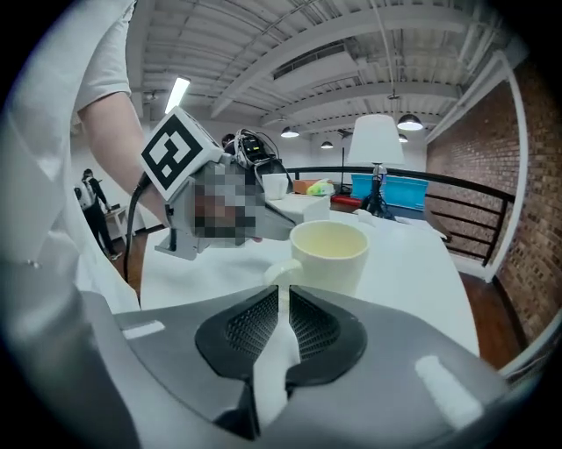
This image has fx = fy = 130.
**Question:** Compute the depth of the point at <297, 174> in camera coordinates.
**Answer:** 2054 mm

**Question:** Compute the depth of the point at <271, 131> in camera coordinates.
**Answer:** 4378 mm

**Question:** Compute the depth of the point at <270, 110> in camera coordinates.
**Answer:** 3514 mm

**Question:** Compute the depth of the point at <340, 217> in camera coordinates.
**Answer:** 433 mm

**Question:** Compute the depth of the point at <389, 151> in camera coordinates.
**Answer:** 316 mm

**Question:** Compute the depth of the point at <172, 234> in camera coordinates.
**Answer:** 137 mm

